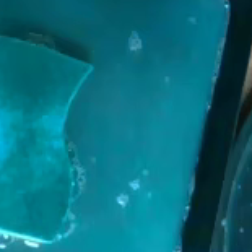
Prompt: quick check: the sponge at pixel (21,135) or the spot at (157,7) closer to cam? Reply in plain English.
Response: Should be the sponge at pixel (21,135).

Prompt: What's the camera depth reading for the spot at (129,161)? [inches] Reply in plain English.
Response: That's 14.2 inches.

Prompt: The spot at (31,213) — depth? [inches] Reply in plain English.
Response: Maybe 12.3 inches.

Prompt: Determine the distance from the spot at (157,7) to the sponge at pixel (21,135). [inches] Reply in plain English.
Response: ~5.4 inches

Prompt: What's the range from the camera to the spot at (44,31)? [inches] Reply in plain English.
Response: The spot at (44,31) sits about 13.9 inches away.

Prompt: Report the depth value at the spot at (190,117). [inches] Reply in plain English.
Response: Close to 14.8 inches.

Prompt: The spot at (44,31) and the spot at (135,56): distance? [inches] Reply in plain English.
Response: They're about 2.6 inches apart.

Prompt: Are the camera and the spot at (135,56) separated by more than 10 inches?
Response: Yep

